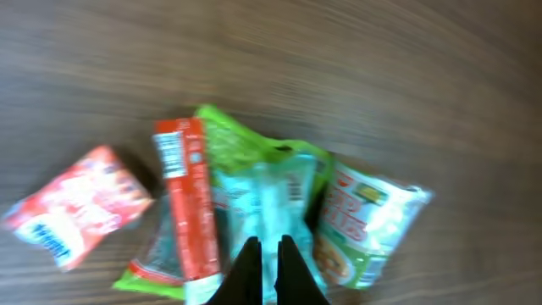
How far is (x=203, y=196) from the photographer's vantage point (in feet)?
0.695

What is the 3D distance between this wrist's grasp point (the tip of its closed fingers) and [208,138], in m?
0.137

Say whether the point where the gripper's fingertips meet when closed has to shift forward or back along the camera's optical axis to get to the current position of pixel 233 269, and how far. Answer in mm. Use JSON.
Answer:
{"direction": "back", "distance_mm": 26}

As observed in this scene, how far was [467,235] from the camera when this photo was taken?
0.440 m

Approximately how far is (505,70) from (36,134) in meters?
0.555

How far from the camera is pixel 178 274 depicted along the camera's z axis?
0.726ft

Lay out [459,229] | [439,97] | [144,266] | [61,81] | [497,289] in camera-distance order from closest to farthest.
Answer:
[61,81], [144,266], [439,97], [459,229], [497,289]

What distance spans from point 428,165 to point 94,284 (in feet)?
1.279

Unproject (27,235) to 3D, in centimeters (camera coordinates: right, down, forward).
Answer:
(-14.8, 5.0, 16.5)

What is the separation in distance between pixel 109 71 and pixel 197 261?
155mm

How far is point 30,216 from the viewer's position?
0.165 metres

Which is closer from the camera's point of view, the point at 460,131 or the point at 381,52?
the point at 381,52

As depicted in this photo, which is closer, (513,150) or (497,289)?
(513,150)

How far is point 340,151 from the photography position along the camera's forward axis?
296 millimetres

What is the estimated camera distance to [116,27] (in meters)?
0.192

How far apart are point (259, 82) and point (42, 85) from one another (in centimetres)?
15.6

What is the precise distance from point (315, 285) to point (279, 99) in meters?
0.208

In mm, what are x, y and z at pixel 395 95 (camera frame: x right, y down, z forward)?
(142, -67, 315)

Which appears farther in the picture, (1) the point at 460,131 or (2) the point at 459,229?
(2) the point at 459,229

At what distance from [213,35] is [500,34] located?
1.319 feet

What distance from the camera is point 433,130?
0.355 metres

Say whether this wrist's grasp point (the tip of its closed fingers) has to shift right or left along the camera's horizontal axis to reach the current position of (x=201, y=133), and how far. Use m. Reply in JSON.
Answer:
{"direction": "left", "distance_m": 0.052}

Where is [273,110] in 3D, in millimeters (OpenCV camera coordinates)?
(2, -39, 255)

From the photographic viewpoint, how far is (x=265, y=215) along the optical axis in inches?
8.25

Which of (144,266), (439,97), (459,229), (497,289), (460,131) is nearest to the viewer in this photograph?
(144,266)

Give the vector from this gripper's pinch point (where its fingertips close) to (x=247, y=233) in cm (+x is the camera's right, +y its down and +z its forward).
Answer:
(-1.7, 2.8, 11.5)

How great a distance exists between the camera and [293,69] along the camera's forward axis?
0.256 metres
